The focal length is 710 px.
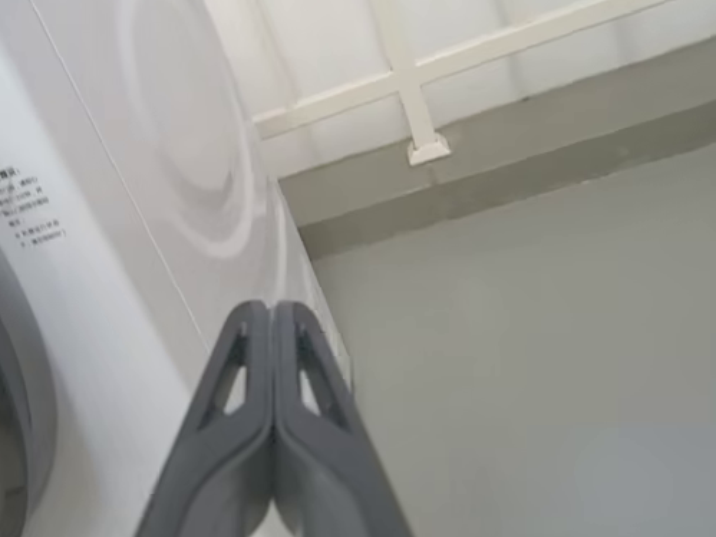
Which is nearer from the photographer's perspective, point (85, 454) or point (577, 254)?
point (85, 454)

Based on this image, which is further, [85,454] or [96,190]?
[85,454]

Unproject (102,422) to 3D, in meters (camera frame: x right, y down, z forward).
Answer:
(-0.157, 0.096, 0.430)

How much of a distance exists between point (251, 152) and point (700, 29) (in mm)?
876

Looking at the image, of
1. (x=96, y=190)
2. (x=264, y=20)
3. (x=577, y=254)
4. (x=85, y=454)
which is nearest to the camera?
(x=96, y=190)

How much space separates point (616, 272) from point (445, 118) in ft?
1.55

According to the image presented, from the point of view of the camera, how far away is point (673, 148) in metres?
1.08

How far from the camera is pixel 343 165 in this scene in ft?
4.20

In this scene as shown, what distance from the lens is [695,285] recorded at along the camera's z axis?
0.85m

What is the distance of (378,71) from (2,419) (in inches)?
36.37

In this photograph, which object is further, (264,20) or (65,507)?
(264,20)

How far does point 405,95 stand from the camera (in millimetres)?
1141

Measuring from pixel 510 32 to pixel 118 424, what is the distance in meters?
0.89

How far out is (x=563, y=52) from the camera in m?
1.23

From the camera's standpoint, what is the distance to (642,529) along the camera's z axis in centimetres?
62.4

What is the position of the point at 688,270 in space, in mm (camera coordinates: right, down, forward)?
(370, 0, 871)

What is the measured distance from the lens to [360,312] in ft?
3.36

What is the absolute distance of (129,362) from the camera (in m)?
0.41

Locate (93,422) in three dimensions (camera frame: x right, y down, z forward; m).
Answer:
(-0.163, 0.096, 0.429)

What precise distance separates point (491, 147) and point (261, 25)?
1.371 ft

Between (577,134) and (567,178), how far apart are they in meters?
0.07

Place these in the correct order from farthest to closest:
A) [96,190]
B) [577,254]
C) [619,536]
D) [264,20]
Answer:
[264,20] → [577,254] → [619,536] → [96,190]

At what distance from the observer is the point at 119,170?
15.78 inches
